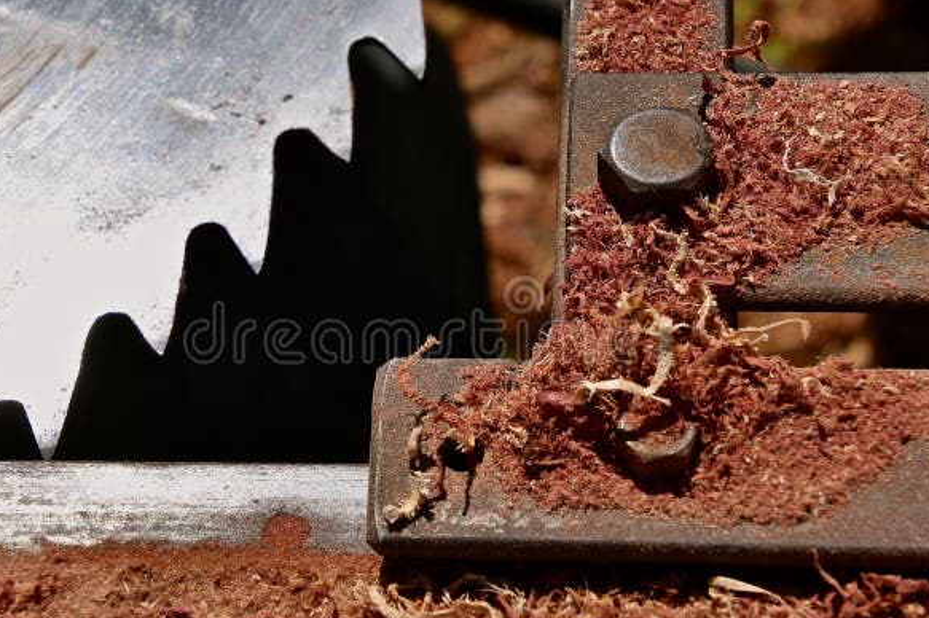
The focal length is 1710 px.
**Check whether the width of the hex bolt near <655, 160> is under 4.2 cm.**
yes

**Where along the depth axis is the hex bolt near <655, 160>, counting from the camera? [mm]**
Around 282 mm.

